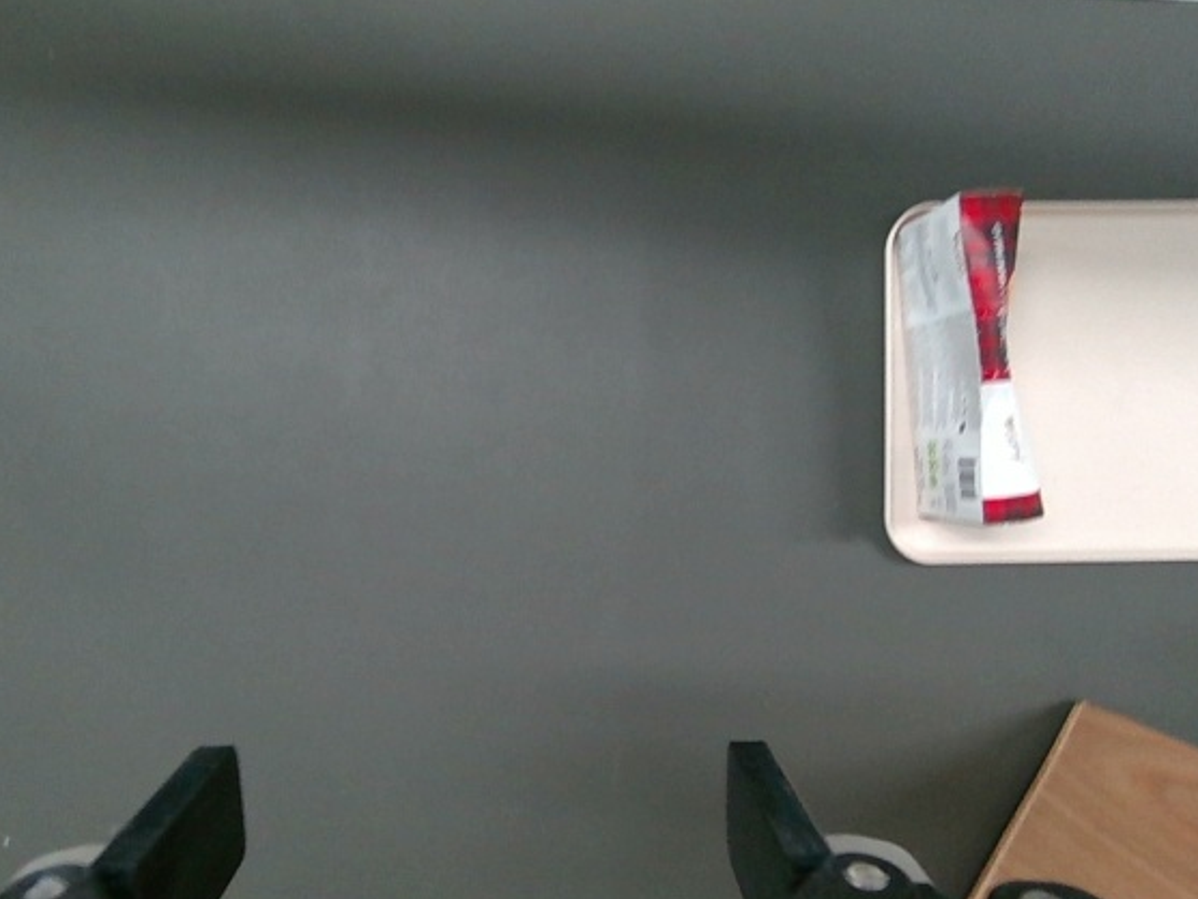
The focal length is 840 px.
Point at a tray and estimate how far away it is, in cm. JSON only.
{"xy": [1115, 323], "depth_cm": 62.3}
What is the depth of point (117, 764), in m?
0.634
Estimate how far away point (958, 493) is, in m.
0.564
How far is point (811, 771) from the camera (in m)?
0.636
